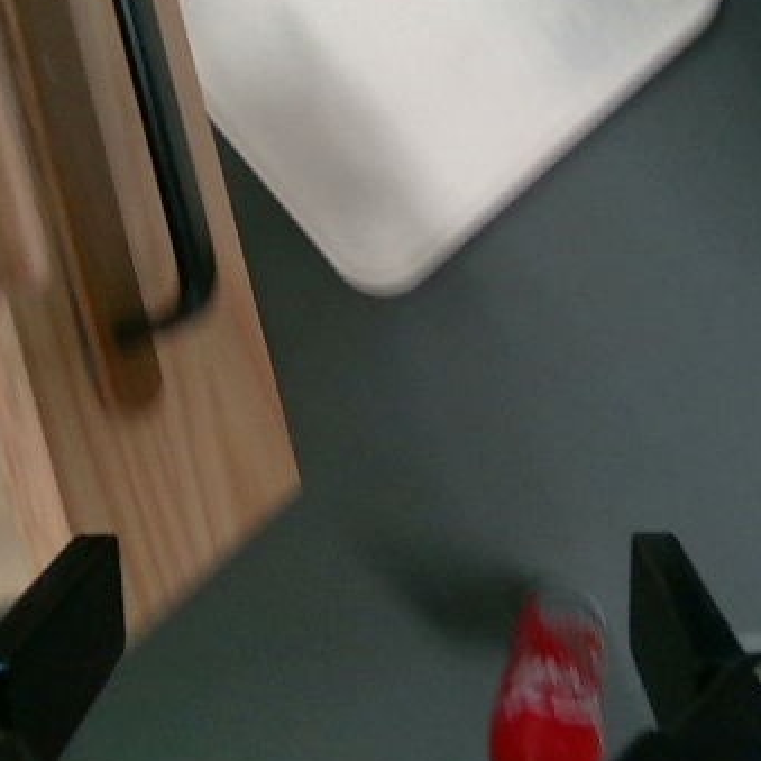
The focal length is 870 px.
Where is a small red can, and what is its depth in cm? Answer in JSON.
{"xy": [546, 712], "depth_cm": 38.8}
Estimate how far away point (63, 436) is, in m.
0.208
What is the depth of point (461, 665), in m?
0.517
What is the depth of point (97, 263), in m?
0.233
